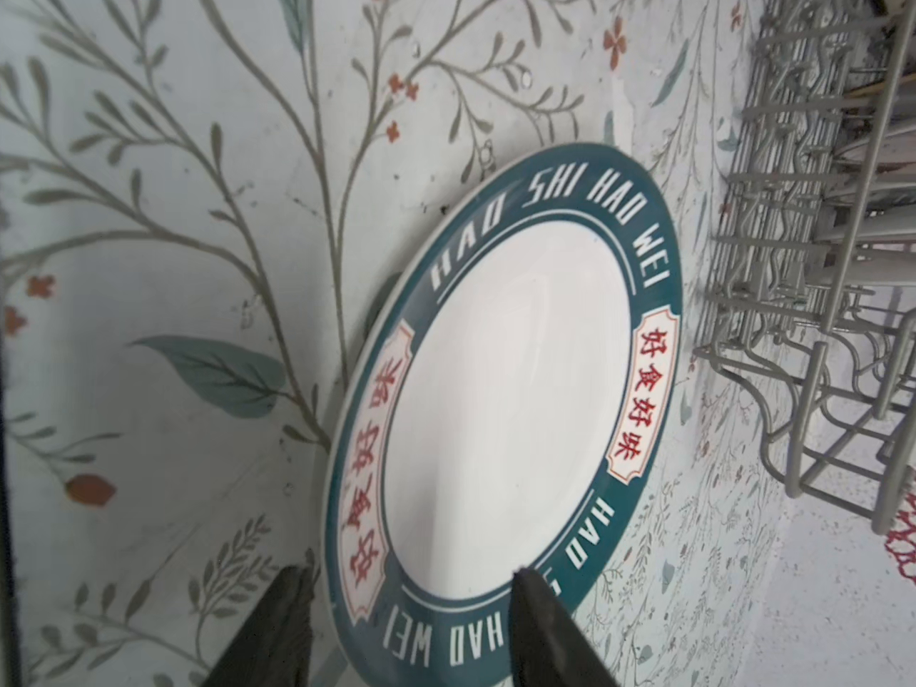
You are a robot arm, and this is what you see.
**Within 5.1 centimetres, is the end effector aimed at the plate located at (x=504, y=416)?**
yes

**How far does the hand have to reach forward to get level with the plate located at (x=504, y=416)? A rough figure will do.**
7 centimetres

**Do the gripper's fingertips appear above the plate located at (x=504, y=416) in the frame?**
no

